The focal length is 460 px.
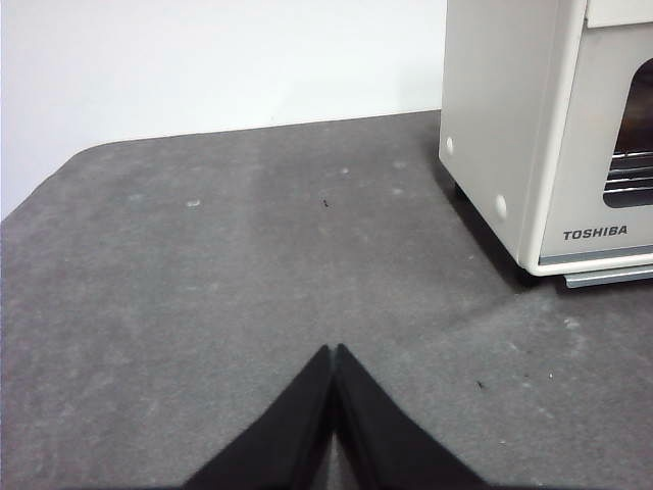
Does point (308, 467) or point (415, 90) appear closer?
point (308, 467)

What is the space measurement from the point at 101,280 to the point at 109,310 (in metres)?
0.049

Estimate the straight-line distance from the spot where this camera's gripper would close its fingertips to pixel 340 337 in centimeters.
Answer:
18.9

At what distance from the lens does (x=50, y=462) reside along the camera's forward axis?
24.6 centimetres

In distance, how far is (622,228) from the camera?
301 mm

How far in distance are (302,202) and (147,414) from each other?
27.2 centimetres

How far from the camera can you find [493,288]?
1.121ft

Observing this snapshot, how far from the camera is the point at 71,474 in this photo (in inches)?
9.42

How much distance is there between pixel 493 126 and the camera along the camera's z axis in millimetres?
332

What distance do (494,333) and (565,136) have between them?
12.8 centimetres

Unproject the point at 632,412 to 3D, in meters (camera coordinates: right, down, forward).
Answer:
(0.157, 0.088, 0.245)

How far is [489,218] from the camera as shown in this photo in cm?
35.6

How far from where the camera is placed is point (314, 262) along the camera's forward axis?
388mm

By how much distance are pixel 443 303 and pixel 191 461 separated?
0.190 meters

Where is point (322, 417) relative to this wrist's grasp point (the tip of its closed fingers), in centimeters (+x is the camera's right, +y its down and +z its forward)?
(-0.3, 0.7, -2.4)

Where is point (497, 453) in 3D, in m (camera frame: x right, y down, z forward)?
(0.081, 0.103, 0.231)

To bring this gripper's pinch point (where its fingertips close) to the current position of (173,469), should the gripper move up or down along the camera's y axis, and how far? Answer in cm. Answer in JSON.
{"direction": "down", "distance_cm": 8.4}

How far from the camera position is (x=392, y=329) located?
0.312 metres

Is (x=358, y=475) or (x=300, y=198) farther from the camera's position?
(x=300, y=198)

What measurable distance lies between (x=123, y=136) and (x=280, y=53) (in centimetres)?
26.6

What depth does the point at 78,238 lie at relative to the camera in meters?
0.458

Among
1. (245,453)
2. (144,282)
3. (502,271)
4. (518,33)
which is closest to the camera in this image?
(245,453)

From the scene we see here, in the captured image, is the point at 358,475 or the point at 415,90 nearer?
the point at 358,475

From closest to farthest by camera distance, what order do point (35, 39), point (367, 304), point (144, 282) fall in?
point (367, 304) → point (144, 282) → point (35, 39)

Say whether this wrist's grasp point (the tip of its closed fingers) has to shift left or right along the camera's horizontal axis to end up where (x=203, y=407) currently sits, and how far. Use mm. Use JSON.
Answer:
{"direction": "left", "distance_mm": 77}

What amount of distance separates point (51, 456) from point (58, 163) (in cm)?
58.9

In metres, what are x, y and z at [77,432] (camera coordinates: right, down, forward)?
(-0.145, 0.105, 0.262)
